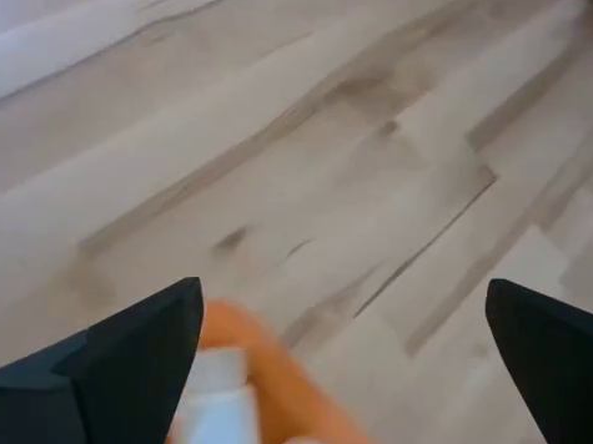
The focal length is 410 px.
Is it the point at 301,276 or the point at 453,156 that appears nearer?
the point at 301,276

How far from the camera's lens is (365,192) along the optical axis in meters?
0.287

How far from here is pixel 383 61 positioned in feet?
1.073

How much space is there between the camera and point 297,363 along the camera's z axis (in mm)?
240

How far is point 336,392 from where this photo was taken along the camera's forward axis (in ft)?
0.790

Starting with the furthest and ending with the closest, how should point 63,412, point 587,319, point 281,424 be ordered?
point 281,424 > point 587,319 > point 63,412

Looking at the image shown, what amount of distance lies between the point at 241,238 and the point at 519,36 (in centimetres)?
34.3

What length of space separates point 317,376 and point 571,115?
34.2 cm

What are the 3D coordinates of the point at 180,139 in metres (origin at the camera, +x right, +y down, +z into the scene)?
(-0.074, -0.053, 0.261)

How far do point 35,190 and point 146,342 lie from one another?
0.644ft

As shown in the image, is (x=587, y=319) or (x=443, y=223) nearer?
(x=587, y=319)

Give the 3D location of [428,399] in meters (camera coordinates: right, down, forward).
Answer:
(0.085, 0.115, 0.255)

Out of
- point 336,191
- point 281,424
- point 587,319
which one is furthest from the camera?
point 336,191

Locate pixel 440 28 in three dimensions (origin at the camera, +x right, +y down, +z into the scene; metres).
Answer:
(0.128, -0.173, 0.357)

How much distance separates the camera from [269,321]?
243 mm

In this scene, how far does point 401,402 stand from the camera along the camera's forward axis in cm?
25.0

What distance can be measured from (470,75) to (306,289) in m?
0.245

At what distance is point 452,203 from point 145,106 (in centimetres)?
22.8

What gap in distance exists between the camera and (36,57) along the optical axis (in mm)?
251

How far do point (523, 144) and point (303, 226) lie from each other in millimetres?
220

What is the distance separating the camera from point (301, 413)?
9.13 inches

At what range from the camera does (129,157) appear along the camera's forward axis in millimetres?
249

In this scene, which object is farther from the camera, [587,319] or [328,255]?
[328,255]
